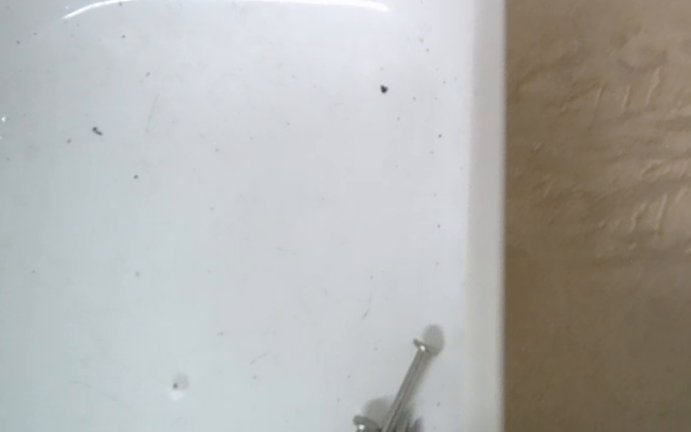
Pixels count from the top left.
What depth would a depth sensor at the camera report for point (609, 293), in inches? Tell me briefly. It's 4.8 in away.
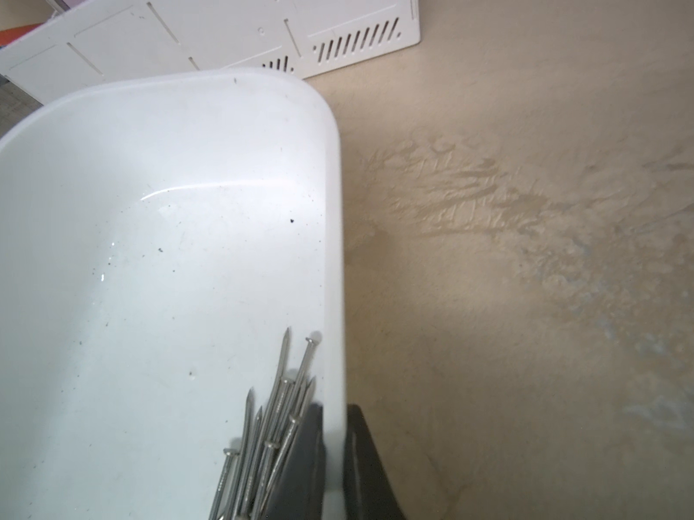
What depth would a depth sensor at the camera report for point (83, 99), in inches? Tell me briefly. It's 5.8 in away.
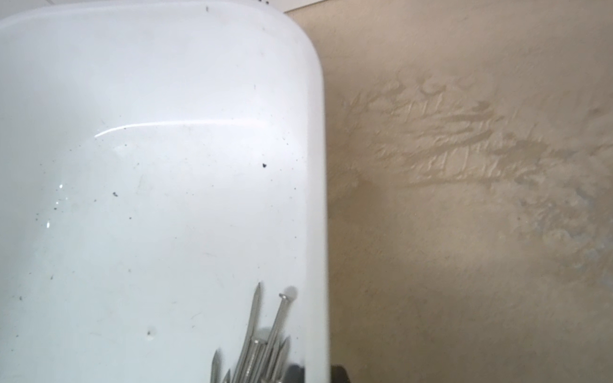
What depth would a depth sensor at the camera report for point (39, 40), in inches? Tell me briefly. It's 6.7 in away.
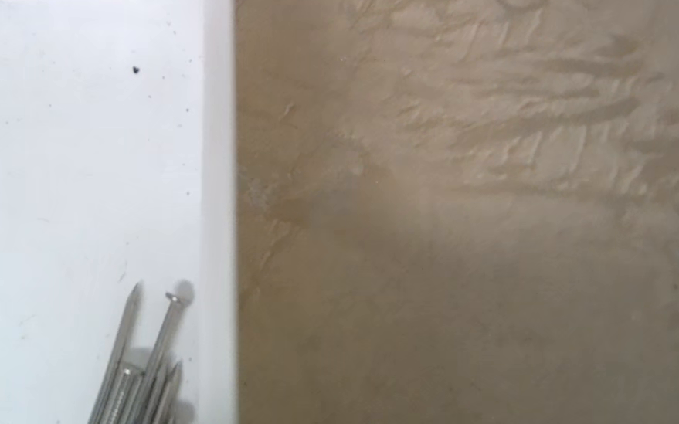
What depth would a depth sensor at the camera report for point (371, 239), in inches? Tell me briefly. It's 5.6 in away.
